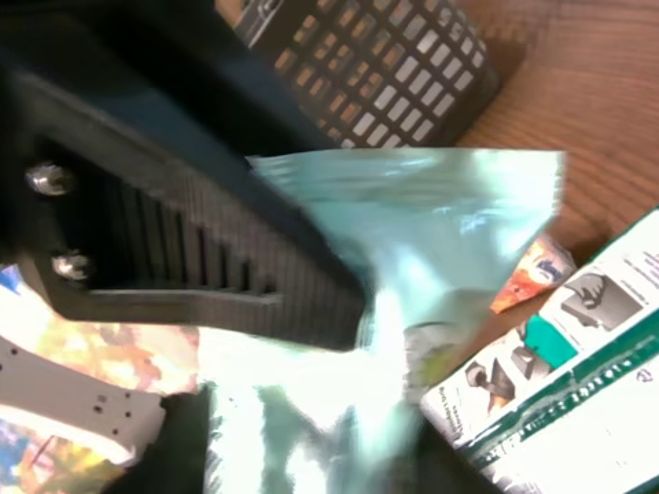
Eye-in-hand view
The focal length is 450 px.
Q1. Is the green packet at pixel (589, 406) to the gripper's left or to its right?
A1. right

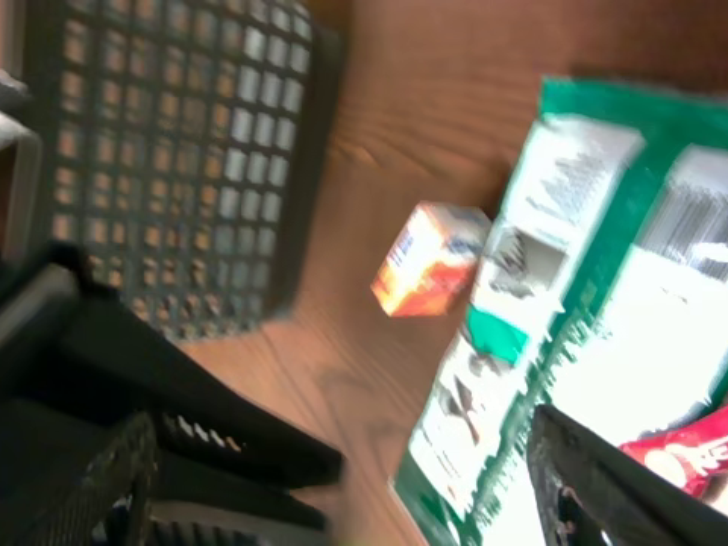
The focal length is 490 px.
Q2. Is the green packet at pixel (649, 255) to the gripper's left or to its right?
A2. right

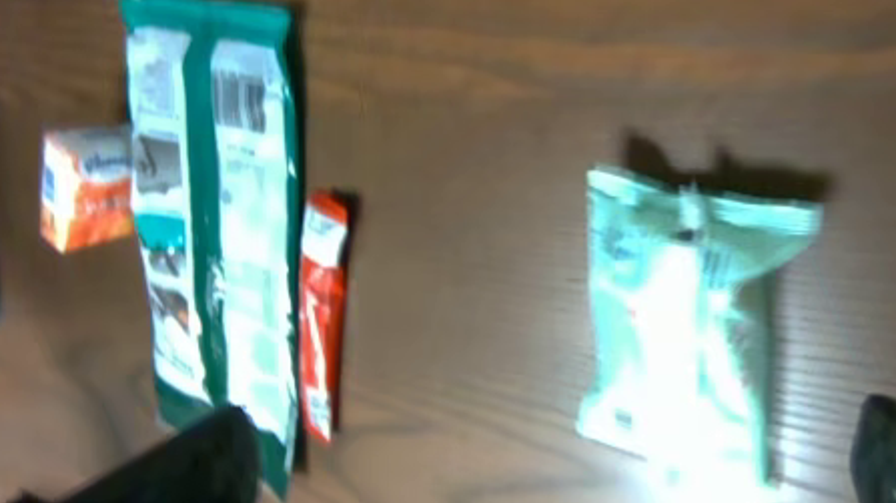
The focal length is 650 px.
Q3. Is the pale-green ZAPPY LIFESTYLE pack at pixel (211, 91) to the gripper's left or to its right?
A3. left

